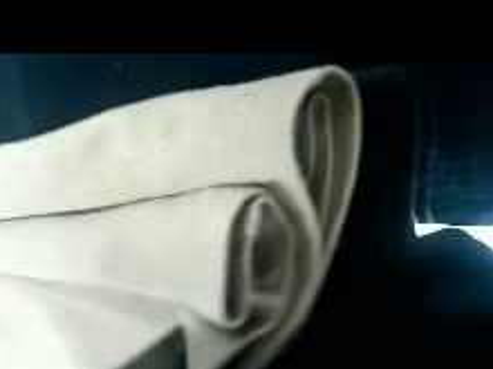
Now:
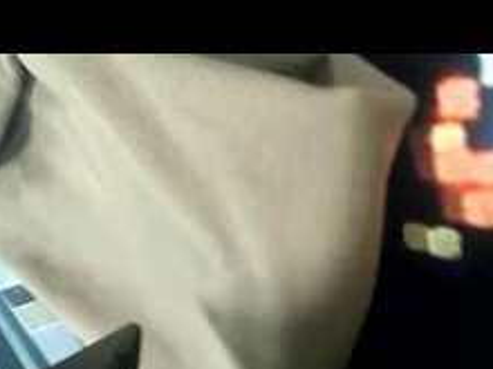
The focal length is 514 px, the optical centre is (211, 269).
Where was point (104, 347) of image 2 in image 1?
on the gripper
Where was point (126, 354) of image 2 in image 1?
on the gripper
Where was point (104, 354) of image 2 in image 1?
on the gripper
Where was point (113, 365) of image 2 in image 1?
on the gripper
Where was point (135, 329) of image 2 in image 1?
on the gripper
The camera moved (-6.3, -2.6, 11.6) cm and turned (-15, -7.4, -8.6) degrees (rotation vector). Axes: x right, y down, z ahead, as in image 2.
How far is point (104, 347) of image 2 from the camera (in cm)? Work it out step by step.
Match in image 1: it moves with the camera, so can't triangulate
Depth by eye ~ 14.1 cm
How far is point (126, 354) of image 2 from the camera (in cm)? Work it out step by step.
Match in image 1: it moves with the camera, so can't triangulate
Depth by eye ~ 14.6 cm
